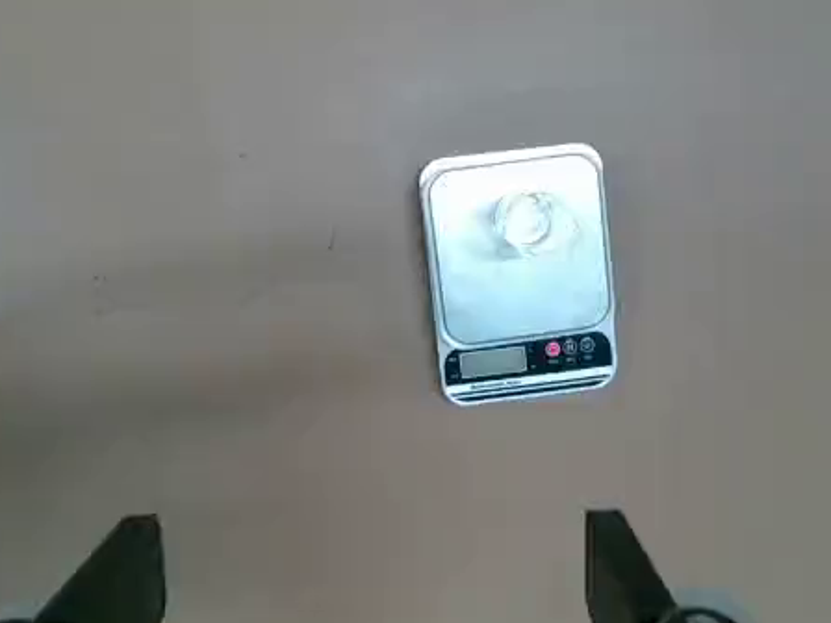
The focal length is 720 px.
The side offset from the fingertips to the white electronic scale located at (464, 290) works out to 4.3 centimetres to the right.
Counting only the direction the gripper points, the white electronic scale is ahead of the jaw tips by 41.6 centimetres.
